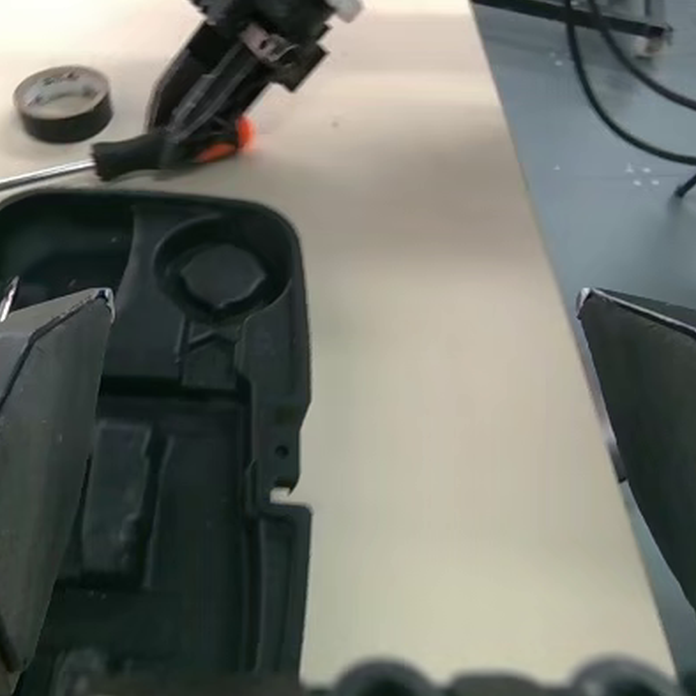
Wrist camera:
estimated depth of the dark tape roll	37.1 cm.
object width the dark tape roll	4.9 cm.
